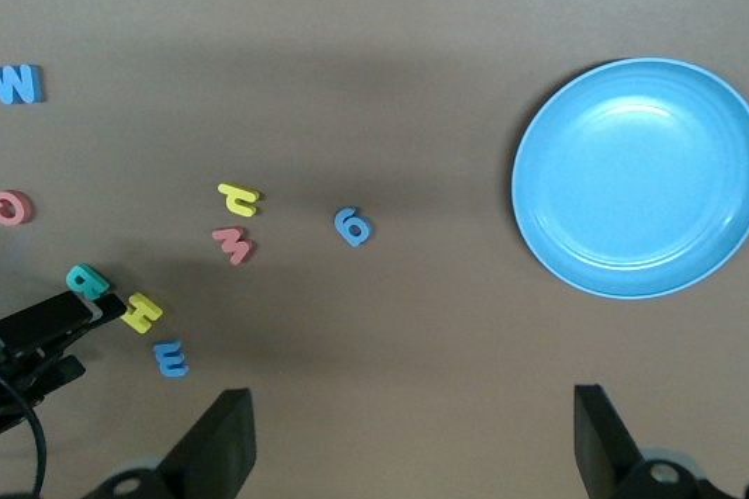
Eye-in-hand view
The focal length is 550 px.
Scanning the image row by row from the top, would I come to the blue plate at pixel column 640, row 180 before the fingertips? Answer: yes
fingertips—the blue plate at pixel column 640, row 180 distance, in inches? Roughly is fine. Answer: 13 inches
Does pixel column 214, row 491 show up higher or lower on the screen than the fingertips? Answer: lower
